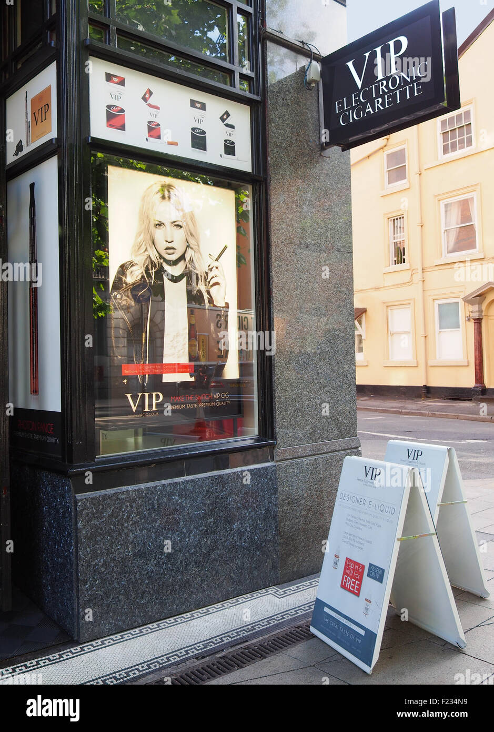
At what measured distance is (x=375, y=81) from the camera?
14.6 feet

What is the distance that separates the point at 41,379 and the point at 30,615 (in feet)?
5.32

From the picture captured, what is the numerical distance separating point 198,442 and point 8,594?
1697 millimetres

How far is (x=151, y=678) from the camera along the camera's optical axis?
324cm

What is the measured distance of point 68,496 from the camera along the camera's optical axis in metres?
3.67

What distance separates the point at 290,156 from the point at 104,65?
1.67m

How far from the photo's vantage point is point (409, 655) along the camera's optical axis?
11.3 ft

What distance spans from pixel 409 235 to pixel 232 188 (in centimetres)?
1845

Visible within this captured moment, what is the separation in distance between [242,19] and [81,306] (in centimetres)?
287

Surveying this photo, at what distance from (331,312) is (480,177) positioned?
1709 cm

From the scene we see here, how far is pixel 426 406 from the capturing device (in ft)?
61.6

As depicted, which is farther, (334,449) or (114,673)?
(334,449)

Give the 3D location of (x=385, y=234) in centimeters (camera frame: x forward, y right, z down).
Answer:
(2278, 544, -514)

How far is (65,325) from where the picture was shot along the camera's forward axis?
12.3 ft

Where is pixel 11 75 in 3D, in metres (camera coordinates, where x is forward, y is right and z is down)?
(4.34, -1.76, -2.17)

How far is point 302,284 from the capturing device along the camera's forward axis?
4969 millimetres

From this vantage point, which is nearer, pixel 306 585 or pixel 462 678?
pixel 462 678

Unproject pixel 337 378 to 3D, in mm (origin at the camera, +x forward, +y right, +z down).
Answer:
(5203, 810, 111)

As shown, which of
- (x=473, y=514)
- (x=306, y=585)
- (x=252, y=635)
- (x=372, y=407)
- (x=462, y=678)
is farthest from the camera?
(x=372, y=407)

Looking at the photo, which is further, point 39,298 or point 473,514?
point 473,514

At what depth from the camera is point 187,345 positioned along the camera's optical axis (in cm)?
453

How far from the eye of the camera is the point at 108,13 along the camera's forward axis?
395 cm

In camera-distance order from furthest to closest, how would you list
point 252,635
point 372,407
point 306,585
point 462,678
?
point 372,407
point 306,585
point 252,635
point 462,678
